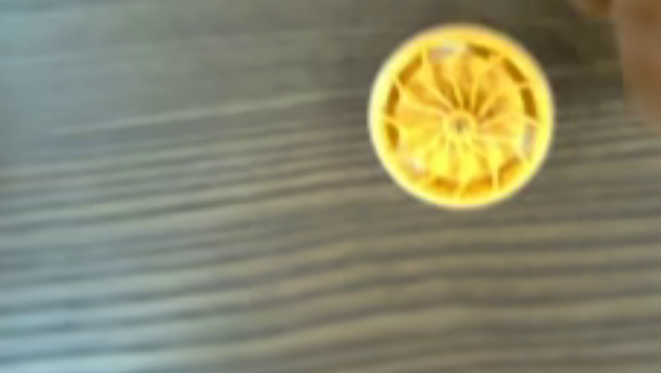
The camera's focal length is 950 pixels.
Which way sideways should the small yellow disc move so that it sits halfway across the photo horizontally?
Left
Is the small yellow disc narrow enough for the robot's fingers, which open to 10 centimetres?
Yes
